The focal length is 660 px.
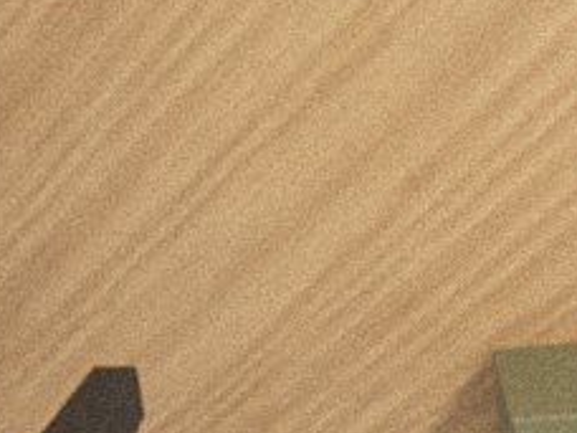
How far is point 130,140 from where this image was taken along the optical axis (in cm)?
22.0

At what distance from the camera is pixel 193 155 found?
21.9 cm

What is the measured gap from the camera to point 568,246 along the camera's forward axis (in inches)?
8.44

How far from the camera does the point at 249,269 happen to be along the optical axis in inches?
9.23

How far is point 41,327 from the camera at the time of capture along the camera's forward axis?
0.839 ft

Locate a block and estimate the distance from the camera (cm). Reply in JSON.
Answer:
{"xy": [563, 426], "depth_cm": 19.9}
